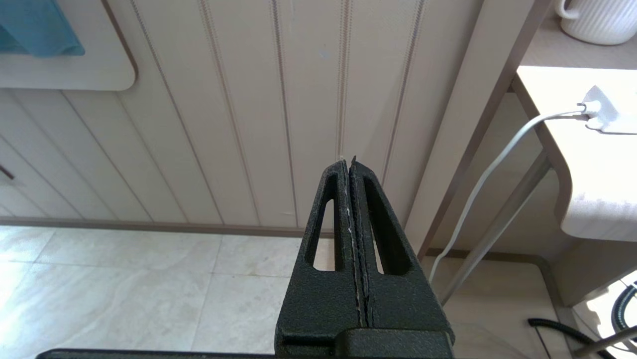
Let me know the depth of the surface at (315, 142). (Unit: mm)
roughly 718 mm
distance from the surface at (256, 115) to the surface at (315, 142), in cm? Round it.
roughly 14 cm
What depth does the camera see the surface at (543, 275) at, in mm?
roughly 972 mm
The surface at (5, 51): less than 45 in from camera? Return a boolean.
true
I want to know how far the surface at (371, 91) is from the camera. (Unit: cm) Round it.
roughly 62 cm
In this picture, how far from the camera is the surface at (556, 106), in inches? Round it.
roughly 13 in
